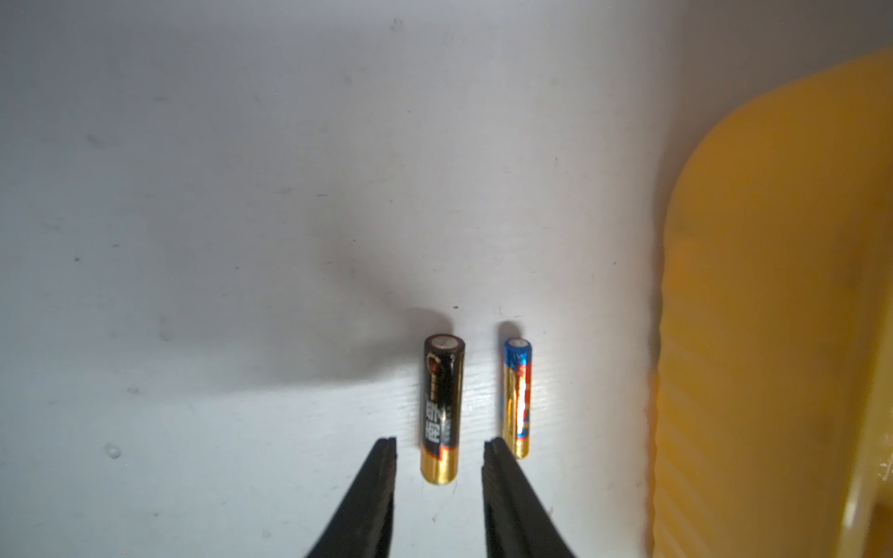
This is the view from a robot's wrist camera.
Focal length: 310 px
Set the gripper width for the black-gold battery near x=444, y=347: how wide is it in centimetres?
1.2

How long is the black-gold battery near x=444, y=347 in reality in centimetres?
5.1

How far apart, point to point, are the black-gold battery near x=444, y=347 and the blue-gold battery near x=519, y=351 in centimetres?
2.7

